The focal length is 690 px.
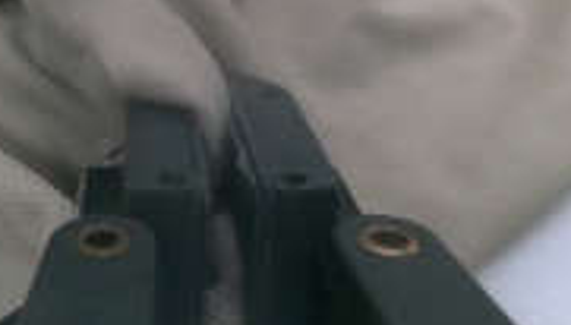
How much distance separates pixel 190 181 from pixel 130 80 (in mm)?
23

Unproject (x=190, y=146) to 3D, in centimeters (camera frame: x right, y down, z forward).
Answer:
(-1.2, -0.2, 8.4)

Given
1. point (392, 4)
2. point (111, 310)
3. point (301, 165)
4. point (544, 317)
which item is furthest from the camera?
point (392, 4)

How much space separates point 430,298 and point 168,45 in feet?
0.170

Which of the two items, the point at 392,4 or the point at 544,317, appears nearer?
the point at 544,317

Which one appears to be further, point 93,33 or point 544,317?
point 544,317

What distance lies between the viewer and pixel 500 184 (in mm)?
175

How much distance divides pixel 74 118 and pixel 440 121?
3.64 inches

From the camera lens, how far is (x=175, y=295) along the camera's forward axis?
78 millimetres

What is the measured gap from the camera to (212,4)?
11.7cm

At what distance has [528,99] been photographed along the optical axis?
0.631ft

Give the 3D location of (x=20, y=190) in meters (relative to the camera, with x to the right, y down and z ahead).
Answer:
(-0.043, 0.005, 0.107)

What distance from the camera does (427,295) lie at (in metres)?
0.068

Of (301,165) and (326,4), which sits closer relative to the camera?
(301,165)

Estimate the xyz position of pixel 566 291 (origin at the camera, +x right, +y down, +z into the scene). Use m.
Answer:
(0.061, 0.028, 0.173)

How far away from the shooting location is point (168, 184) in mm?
77

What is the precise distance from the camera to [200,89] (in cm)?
9.4

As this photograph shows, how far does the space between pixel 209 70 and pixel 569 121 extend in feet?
0.405

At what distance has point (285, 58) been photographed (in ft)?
0.597

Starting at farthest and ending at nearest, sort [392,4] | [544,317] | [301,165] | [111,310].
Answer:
[392,4], [544,317], [301,165], [111,310]

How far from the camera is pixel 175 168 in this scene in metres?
0.079
